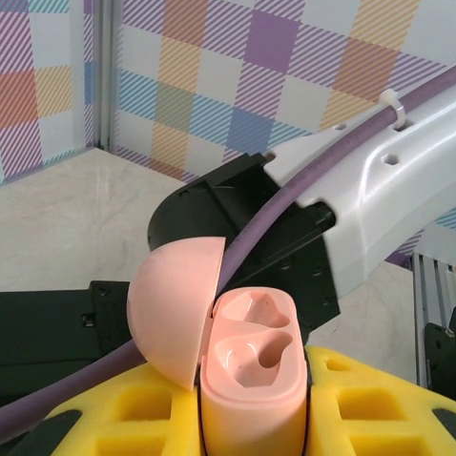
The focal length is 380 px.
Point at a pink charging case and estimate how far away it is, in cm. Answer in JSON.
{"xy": [244, 343], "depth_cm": 7.7}
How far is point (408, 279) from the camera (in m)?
0.68
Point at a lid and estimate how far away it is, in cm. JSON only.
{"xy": [173, 288], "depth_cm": 6.9}
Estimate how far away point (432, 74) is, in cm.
61.6
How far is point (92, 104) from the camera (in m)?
0.82
